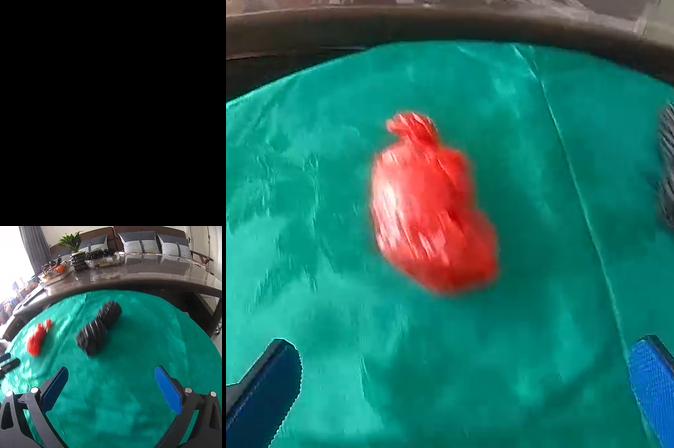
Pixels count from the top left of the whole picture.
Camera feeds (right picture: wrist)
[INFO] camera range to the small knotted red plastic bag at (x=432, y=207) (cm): 16.8
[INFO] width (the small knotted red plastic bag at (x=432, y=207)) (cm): 4.8
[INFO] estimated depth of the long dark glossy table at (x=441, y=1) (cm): 34.2
